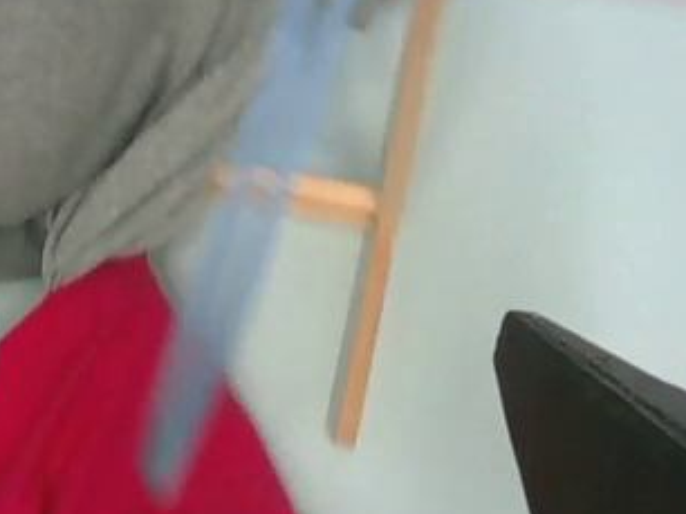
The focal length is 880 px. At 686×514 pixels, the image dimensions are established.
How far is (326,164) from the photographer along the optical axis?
566 mm

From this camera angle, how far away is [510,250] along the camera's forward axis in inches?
21.66

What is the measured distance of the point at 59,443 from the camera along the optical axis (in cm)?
44.2

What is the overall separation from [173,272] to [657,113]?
329 mm

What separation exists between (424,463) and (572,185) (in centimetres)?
20.0

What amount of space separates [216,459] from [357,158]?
0.697 feet

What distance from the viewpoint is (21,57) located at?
36.7cm

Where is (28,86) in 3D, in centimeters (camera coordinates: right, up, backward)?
(-14.4, 7.8, -38.7)

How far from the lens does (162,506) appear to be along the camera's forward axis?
1.473 ft

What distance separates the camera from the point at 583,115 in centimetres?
58.7

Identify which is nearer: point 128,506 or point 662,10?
point 128,506

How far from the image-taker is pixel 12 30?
1.152ft

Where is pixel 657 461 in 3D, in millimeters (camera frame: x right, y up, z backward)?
(33, -21, -97)

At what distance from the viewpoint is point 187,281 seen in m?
0.535

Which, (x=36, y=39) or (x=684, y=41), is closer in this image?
(x=36, y=39)

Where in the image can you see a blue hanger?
[297, 66]

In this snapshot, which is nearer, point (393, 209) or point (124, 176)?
point (124, 176)

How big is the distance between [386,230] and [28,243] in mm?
211
